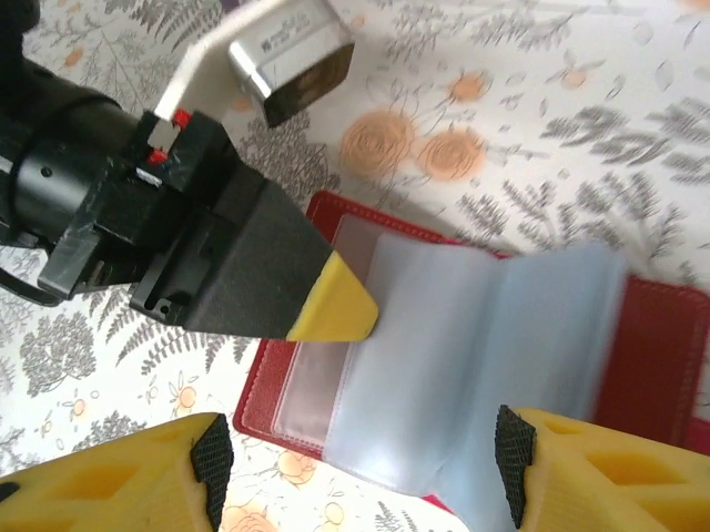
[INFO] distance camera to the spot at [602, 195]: 0.178 m.
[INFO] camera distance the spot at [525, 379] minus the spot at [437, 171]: -0.056 m.
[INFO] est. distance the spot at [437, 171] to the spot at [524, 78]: 0.061 m.
